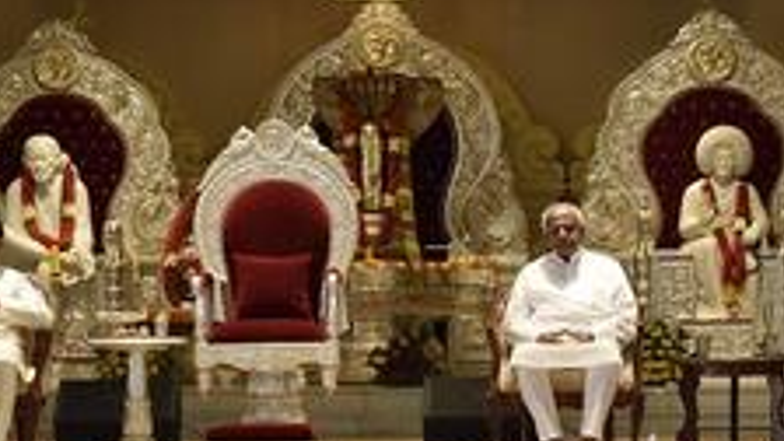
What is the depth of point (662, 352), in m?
18.328
